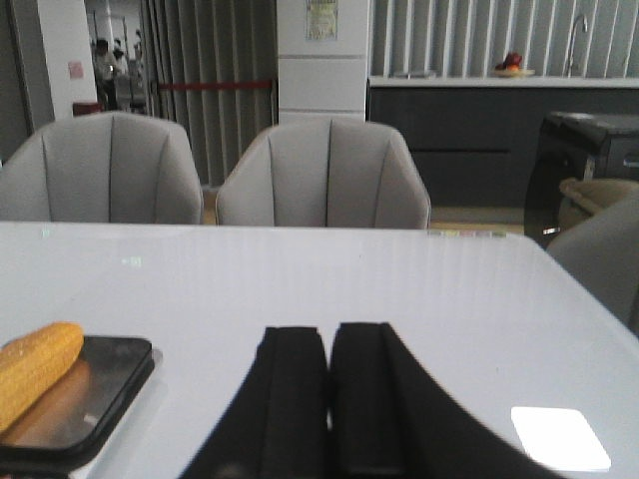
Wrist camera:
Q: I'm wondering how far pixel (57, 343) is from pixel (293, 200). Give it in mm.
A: 803 mm
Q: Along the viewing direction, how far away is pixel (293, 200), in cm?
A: 116.4 cm
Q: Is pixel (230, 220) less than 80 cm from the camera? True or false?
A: false
